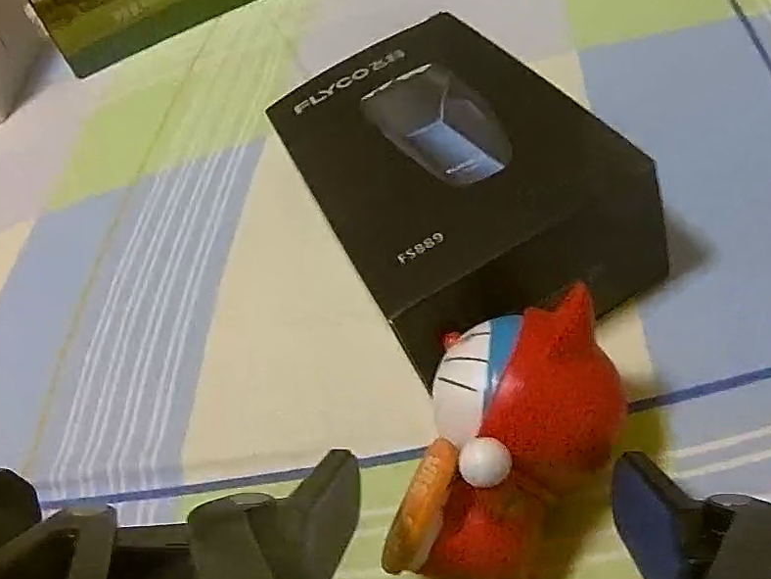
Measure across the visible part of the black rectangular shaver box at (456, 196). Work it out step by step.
True size ~ 7.8 cm
Opposite edges: (351, 257), (596, 116)
Size in the image = sqrt((596 - 351)**2 + (257 - 116)**2) = 283 px
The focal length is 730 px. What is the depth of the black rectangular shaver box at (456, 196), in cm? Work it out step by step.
Distance = focal length * true size / size in the image = 730 * 7.8 / 283 = 20.1 cm
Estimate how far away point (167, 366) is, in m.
0.24
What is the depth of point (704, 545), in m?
0.09
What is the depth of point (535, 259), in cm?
17.9
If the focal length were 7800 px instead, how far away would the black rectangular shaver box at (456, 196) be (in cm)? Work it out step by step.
Distance = focal length * true size / size in the image = 7800 * 7.8 / 283 = 215.0 cm
